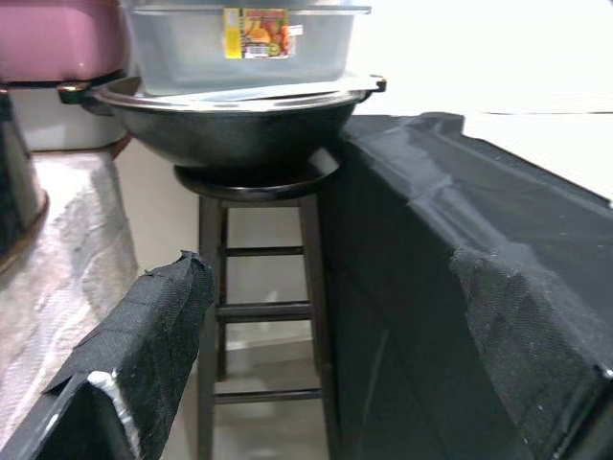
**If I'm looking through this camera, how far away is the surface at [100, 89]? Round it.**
~20 in

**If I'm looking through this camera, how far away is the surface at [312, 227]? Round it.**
~25 in

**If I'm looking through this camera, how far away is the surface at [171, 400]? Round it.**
~3 in

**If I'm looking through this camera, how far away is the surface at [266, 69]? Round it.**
~20 in

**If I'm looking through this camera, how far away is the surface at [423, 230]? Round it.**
~15 in

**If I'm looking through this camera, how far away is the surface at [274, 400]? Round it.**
~34 in

